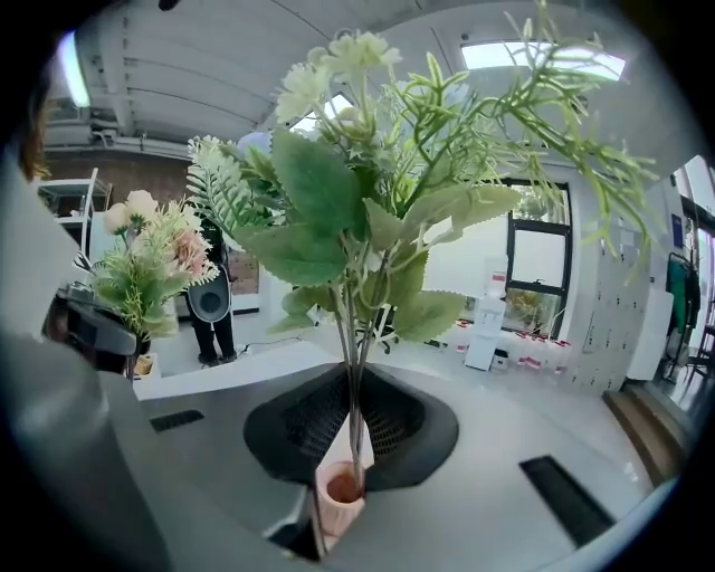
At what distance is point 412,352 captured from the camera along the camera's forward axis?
2057mm

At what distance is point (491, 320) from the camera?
1577 millimetres

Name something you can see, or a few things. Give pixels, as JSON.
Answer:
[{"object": "vase", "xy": [339, 501]}, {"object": "stems", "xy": [351, 391]}]

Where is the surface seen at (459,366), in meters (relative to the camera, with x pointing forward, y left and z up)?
(1.729, -1.234, -1.011)

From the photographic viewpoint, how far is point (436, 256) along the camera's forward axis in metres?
2.540

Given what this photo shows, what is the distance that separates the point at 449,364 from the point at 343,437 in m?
2.054

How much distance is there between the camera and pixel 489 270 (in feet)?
5.344

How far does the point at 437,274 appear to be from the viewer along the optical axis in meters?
2.547

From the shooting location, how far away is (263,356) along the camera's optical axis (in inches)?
17.71

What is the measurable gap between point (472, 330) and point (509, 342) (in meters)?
0.510

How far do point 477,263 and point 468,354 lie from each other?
1315 millimetres

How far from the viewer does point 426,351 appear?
208.1 centimetres

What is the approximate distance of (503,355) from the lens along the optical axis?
1.531 meters

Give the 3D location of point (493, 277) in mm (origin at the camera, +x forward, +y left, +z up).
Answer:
(1601, -1532, 63)

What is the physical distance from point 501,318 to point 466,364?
0.687 meters
